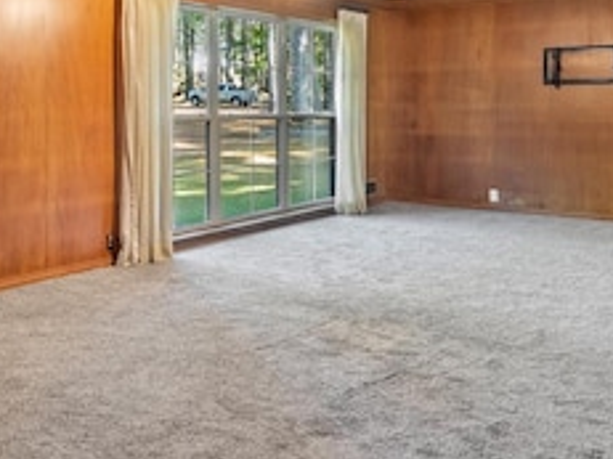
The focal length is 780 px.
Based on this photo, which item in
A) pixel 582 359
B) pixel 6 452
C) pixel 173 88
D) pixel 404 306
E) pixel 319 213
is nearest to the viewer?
pixel 6 452

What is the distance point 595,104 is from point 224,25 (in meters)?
3.89

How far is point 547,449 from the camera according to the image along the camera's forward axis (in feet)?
9.82

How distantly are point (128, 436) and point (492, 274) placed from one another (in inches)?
136

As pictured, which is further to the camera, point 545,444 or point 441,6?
point 441,6

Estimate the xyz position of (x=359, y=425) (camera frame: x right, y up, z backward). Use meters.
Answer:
(0.16, -0.68, -3.06)

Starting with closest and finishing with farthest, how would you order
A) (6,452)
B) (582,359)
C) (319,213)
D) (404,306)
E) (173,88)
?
(6,452), (582,359), (404,306), (173,88), (319,213)

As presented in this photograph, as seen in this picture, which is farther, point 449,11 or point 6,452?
point 449,11

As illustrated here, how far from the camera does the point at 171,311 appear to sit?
4.41 metres

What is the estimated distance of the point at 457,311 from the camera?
4714 millimetres

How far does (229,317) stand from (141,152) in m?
1.68

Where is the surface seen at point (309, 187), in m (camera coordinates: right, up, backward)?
(-0.02, 0.46, -8.06)

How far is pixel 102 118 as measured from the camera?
5.30 meters

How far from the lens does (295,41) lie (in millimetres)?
7627

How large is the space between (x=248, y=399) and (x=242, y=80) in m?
4.19

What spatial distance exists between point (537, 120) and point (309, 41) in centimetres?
252

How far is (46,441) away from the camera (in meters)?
2.71

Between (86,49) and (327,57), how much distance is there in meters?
3.51

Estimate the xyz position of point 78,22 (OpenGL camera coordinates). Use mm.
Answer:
(-1565, 1416, -5017)

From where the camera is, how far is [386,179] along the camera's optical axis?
30.7ft

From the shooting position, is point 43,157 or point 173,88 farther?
point 173,88

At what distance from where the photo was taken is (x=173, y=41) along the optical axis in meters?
5.70

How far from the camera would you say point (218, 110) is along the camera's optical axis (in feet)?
21.6
